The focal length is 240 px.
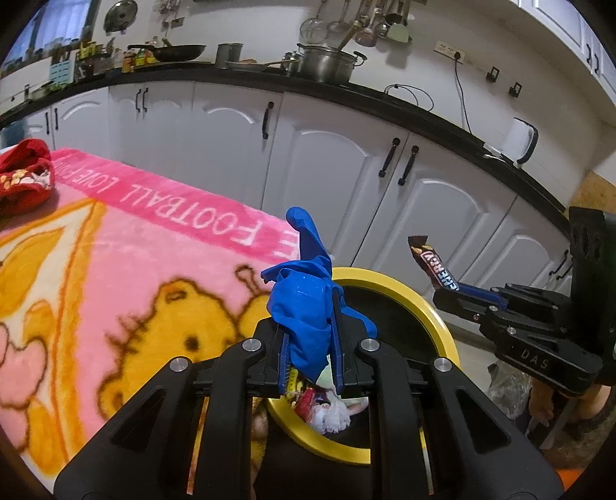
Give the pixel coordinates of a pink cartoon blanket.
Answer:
(134, 268)

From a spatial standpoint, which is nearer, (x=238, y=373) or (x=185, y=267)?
(x=238, y=373)

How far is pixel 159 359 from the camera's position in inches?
5.64

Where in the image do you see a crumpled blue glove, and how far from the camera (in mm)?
(304, 308), 89 mm

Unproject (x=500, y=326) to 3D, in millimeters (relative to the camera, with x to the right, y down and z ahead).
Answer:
(120, 51, 105)

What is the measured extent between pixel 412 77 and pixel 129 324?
50.45 inches

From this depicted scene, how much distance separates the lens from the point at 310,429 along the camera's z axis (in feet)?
0.555

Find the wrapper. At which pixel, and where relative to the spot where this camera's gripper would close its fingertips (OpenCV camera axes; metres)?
(432, 261), offset (0.096, -0.022, 0.033)

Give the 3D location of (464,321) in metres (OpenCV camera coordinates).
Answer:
(0.670, 0.330, 0.818)

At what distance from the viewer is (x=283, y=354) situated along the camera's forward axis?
0.077m

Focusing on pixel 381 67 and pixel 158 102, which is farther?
pixel 381 67

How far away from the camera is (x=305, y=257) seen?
4.84 inches

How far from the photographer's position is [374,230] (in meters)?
0.764

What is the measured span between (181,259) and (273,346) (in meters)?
0.192

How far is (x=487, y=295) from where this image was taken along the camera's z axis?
0.141 m

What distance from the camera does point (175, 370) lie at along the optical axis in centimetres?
6.1

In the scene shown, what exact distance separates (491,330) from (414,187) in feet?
1.973

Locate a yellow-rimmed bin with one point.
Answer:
(428, 310)

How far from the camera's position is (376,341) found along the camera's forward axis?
3.10 inches

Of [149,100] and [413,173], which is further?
[149,100]

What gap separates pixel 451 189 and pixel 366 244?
1.123ft
